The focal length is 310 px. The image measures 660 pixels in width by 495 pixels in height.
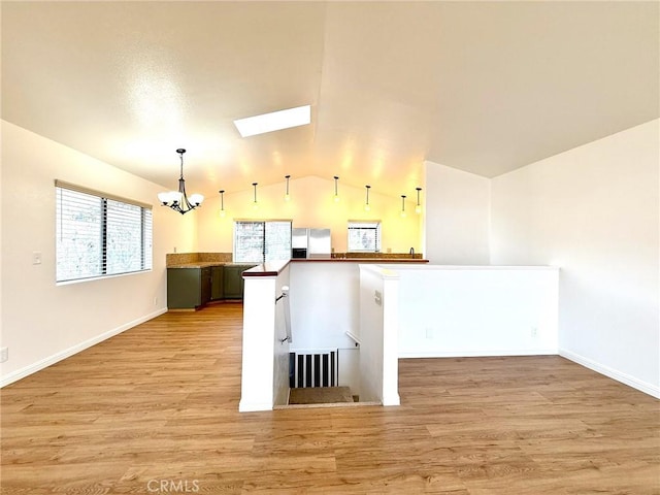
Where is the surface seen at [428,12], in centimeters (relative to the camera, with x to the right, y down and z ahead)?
(64, -153, 204)

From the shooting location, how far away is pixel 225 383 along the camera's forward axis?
2812 millimetres

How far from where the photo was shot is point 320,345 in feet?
13.9

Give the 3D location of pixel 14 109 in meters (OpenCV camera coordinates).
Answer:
(-2.63, -1.15, 2.61)

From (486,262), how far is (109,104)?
5193 millimetres

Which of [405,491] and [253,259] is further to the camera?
[253,259]

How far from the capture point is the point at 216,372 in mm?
3051

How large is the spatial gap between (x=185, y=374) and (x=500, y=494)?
266 cm

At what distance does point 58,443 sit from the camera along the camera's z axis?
193 centimetres

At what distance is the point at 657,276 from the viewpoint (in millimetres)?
2611

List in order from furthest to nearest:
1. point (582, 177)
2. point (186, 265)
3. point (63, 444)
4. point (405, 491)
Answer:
point (186, 265)
point (582, 177)
point (63, 444)
point (405, 491)

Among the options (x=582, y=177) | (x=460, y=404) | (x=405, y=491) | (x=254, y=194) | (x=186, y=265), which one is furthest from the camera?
(x=254, y=194)

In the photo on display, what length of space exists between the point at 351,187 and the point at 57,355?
6.07m

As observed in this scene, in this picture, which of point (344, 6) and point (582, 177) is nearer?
point (344, 6)

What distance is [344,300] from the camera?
4270mm

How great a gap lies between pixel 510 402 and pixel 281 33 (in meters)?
3.34

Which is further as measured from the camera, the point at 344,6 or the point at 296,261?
the point at 296,261

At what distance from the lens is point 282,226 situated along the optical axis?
24.7 feet

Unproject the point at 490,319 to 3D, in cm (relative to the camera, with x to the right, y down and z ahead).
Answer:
(186, 83, 363)

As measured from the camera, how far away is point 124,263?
15.1 ft

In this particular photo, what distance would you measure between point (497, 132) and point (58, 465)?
4569mm

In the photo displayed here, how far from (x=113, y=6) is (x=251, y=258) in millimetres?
5980

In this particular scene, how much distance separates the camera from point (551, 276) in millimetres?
3633
